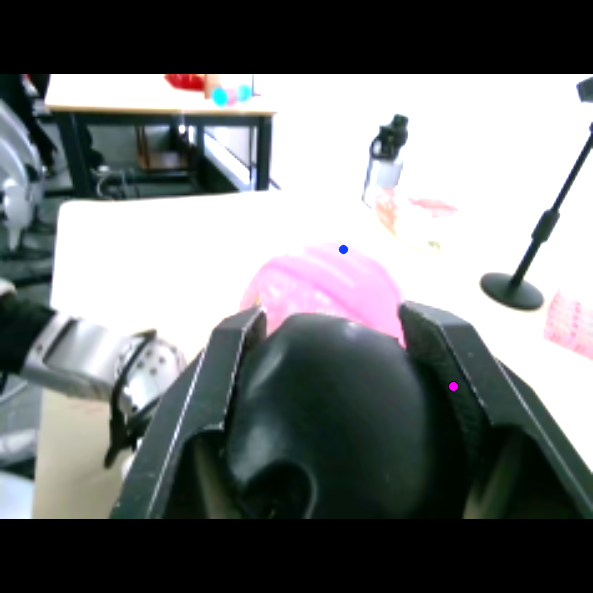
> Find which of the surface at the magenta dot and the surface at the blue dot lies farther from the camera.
The surface at the blue dot.
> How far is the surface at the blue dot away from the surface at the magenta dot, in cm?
27.2 centimeters.
